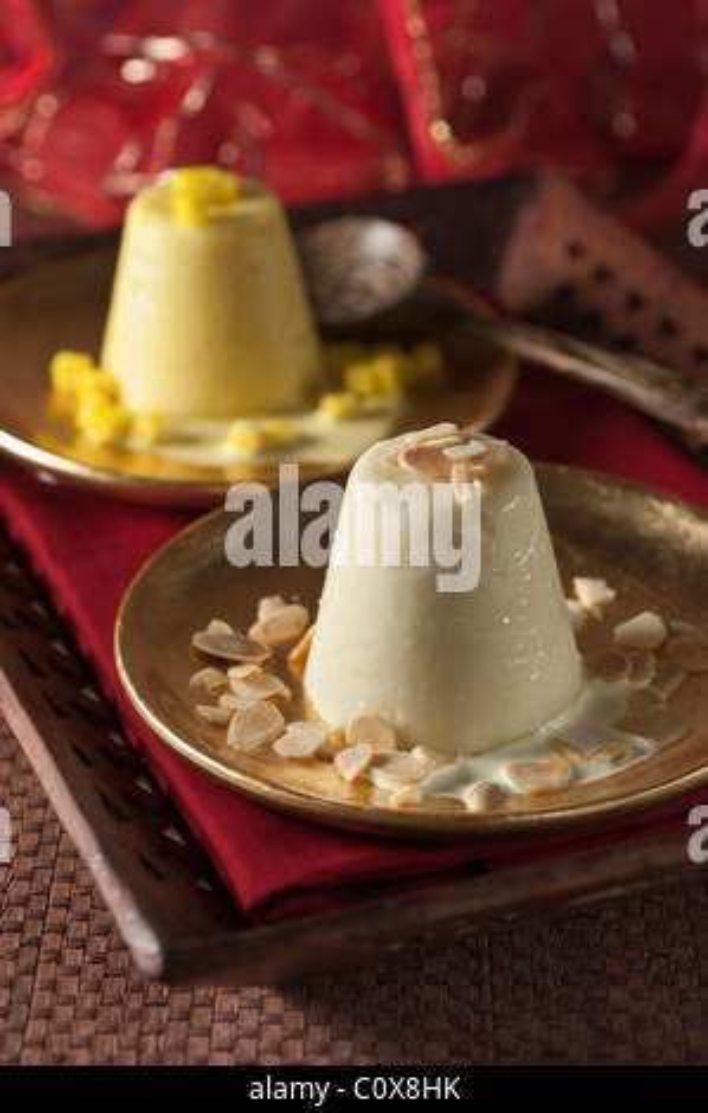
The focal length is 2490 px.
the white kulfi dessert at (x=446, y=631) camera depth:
504 mm.
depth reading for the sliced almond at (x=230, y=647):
534 mm.
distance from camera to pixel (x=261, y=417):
646 mm.
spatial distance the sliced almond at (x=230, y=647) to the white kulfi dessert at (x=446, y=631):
54 mm.
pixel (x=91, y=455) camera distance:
623 mm.
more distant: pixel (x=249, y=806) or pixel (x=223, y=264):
Pixel (x=223, y=264).
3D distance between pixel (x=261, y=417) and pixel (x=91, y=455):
49 mm.
